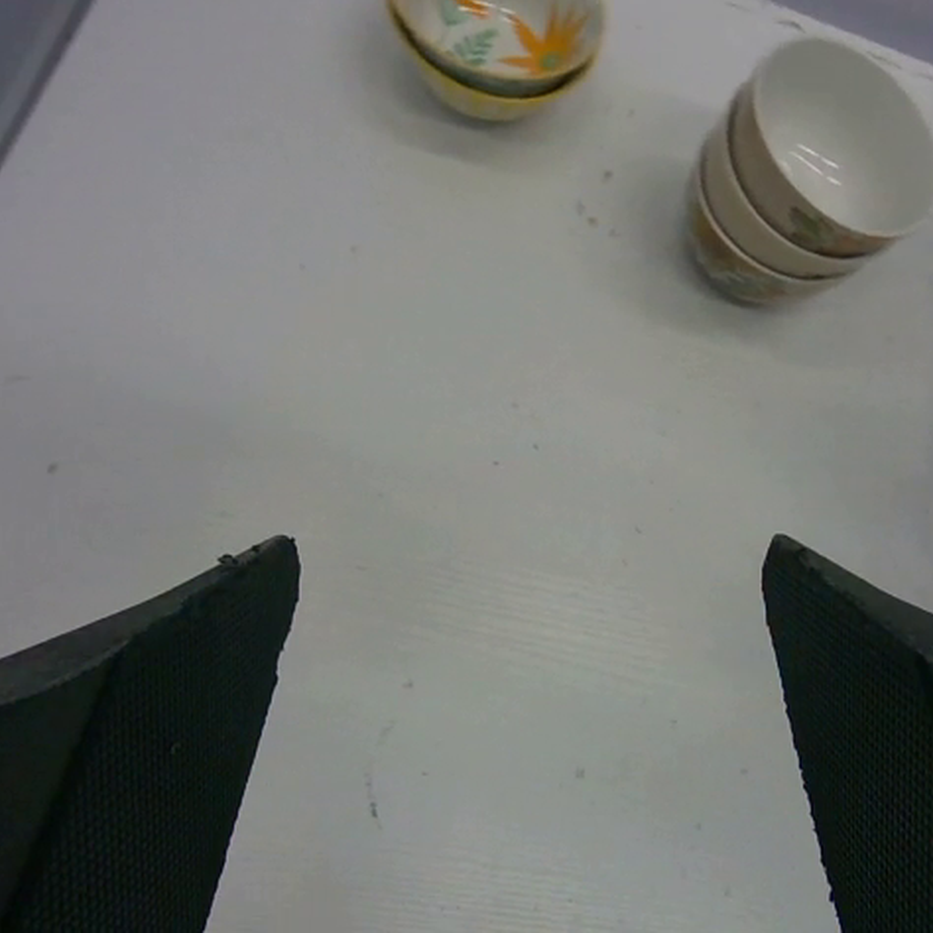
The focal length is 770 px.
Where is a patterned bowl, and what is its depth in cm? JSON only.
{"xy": [508, 42], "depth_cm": 47.2}
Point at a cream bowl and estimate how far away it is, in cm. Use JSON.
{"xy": [841, 170], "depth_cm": 44.0}
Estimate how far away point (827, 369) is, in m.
0.473
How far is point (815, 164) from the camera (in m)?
0.438
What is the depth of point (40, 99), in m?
0.404
